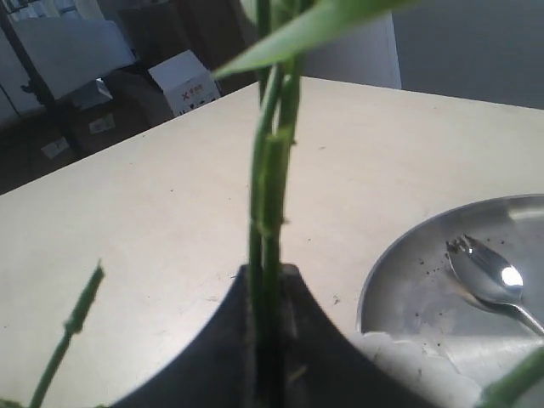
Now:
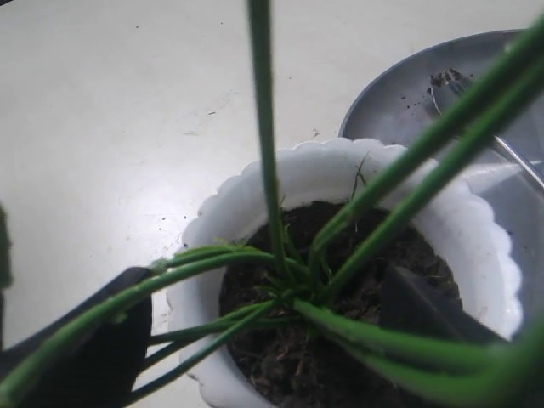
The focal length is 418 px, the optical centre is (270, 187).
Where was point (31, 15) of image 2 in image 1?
[79, 180]
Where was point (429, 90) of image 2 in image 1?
[447, 255]
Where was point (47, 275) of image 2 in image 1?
out of view
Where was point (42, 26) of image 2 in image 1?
[86, 190]
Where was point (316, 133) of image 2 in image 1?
[336, 301]
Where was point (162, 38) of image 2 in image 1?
[192, 201]
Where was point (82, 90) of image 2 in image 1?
[114, 253]
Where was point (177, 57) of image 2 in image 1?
[204, 219]
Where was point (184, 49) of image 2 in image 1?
[210, 211]
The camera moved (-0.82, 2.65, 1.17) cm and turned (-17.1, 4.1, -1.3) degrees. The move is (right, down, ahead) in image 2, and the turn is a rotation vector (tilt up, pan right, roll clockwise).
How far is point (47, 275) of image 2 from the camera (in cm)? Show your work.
Same point in image 1: out of view, so can't triangulate
Depth: about 25.7 cm
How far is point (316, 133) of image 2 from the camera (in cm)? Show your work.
Same point in image 1: (336, 301)
Lens distortion: small
Corrected for the turn = (336, 301) rotated by (17.1, -4.1, 1.3) degrees = (303, 174)
Disparity in y = 174 - 133 = 41 px
Pixels from centre = 174 - 187 = -13 px
Depth = (focal length * move down - pixels from centre * move ahead) / disparity = (418 * 2.65 - (-13) * 1.17) / 41 = (1107.7 - (-15.21)) / 41 = 1122.91 / 41 = 27.4 cm
